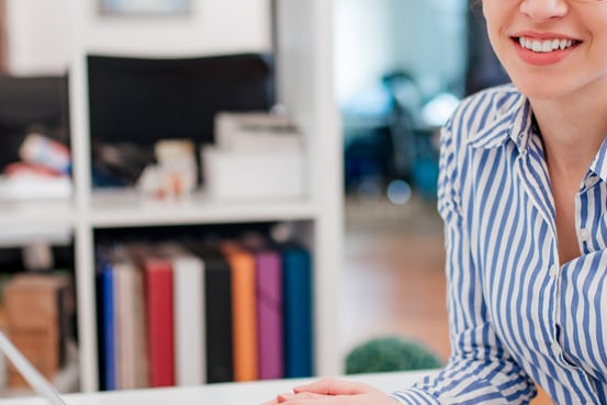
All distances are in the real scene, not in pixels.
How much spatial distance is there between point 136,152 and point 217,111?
0.60m

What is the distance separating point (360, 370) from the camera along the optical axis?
2.49 m

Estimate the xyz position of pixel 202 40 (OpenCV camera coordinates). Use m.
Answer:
(-0.60, -0.97, 6.74)

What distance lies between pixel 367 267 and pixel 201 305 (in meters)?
4.01

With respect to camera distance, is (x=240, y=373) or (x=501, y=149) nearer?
(x=501, y=149)

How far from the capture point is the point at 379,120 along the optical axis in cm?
924

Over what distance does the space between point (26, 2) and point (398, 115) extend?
3.03 m

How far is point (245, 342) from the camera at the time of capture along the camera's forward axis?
238 cm

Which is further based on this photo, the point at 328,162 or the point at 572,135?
the point at 328,162

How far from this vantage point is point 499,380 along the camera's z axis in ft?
4.09

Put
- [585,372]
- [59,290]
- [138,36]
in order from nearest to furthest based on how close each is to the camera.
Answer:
[585,372]
[59,290]
[138,36]

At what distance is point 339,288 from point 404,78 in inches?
244

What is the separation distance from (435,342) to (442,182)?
3.18m

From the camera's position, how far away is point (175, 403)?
120cm

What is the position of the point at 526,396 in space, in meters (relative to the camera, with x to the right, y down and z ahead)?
(0.25, 0.22, 1.28)

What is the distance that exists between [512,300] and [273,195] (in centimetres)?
133

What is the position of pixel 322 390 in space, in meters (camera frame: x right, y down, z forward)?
(0.02, 0.17, 0.99)

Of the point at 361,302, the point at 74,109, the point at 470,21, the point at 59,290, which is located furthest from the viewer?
the point at 470,21

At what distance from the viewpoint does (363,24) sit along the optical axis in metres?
10.1

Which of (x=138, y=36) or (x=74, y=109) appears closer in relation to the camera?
(x=74, y=109)

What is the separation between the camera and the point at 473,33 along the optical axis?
24.0ft

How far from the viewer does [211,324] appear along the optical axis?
2370 millimetres

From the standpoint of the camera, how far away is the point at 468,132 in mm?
1336
